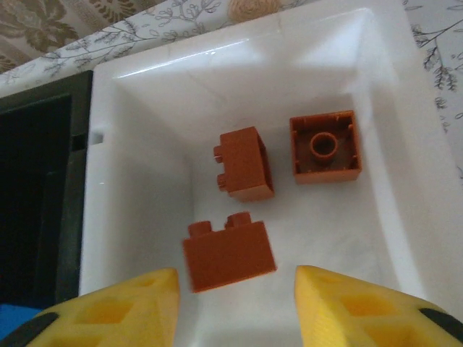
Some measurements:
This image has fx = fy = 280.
To slide the orange-brown lego at column 325, row 144 until it touches the orange lego at column 247, row 177, which way, right or left, must the orange-brown lego at column 325, row 144 be pushed as seen in the image? left
If you cut the photo vertically between the orange lego at column 247, row 177 and the orange-brown lego at column 325, row 144, would the orange-brown lego at column 325, row 144 be on the right-hand piece? yes
